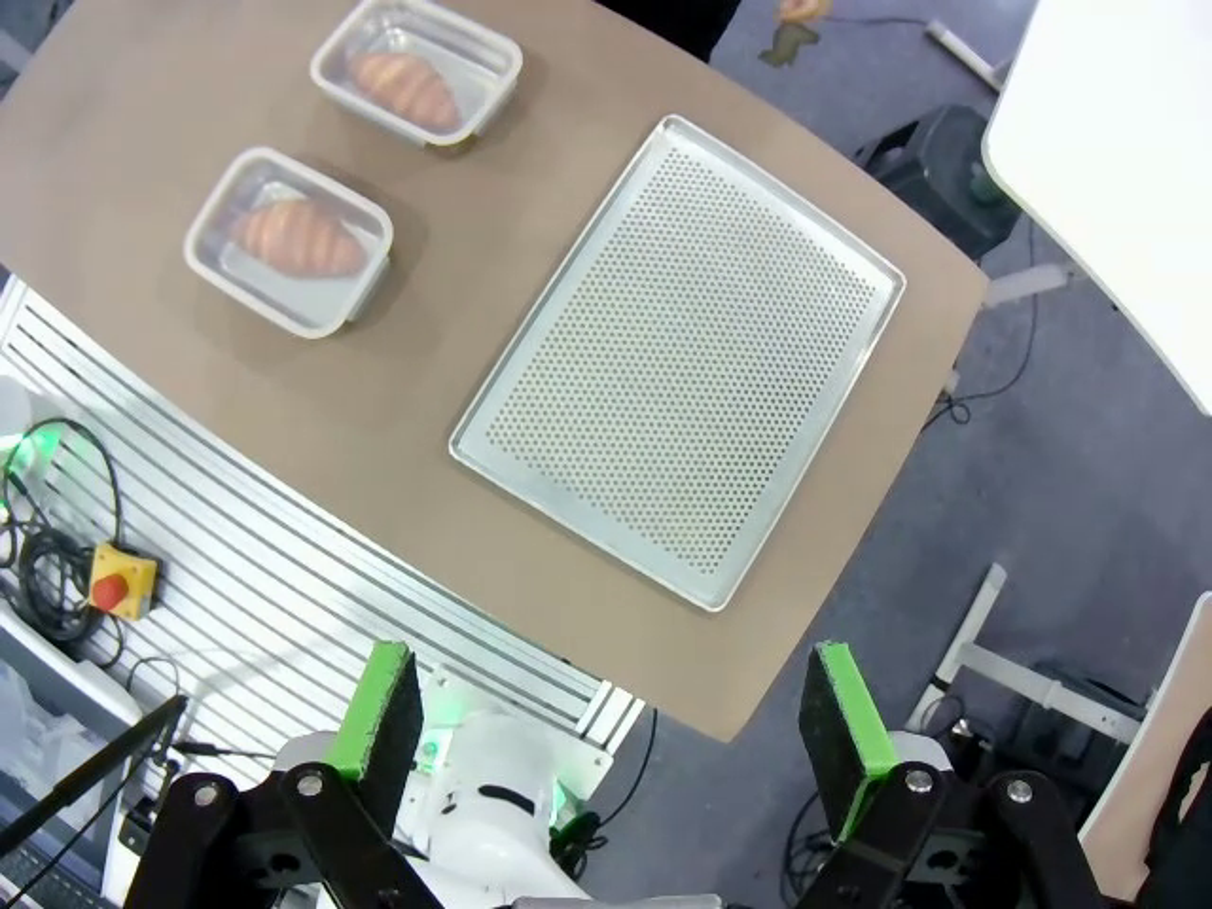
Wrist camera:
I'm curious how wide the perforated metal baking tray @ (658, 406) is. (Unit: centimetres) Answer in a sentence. The real width of the perforated metal baking tray @ (658, 406) is roughly 30.5 cm.
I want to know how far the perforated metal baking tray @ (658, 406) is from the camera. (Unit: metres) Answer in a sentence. The range from the camera to the perforated metal baking tray @ (658, 406) is 0.647 m.
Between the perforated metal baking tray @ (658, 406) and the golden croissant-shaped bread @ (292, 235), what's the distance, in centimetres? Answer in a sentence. From the perforated metal baking tray @ (658, 406) to the golden croissant-shaped bread @ (292, 235) it is 38.1 cm.
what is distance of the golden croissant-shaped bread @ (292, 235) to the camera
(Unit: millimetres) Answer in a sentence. The golden croissant-shaped bread @ (292, 235) appears at a camera distance of 561 mm.
